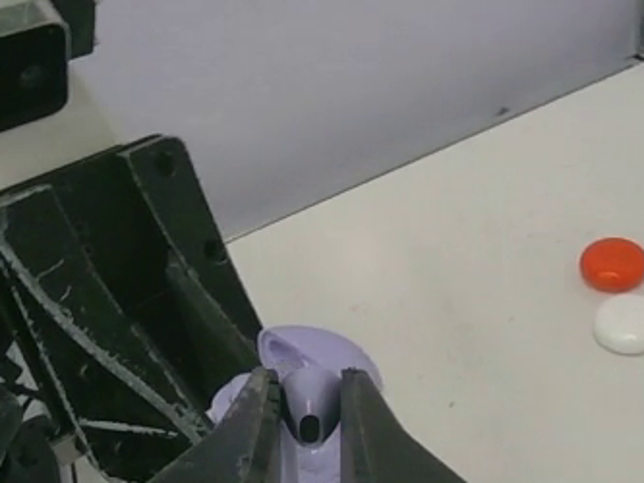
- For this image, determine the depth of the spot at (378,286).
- 25.0 inches or so.
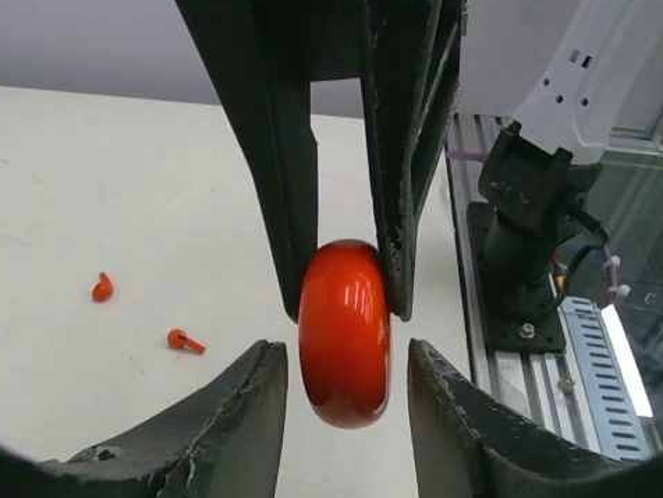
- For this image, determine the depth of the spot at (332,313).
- 4.8 inches or so.
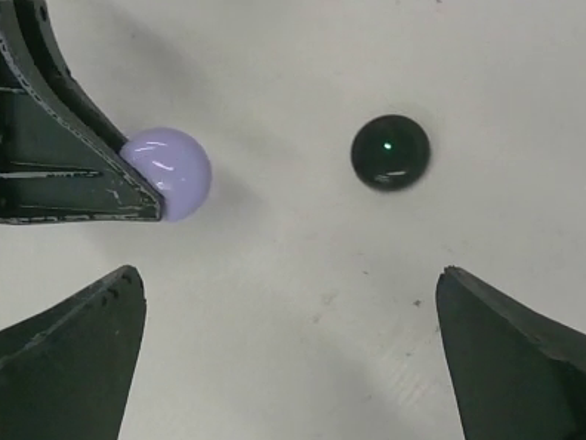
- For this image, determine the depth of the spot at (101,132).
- 11.7 inches or so.
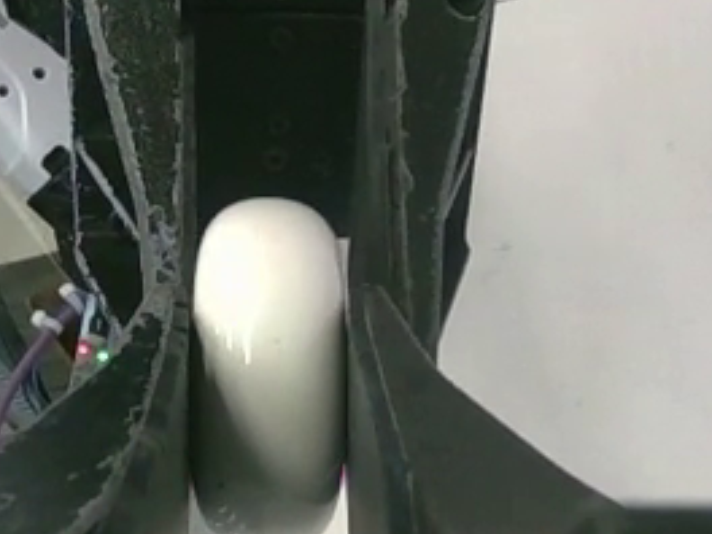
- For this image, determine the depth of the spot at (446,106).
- 6.8 inches or so.
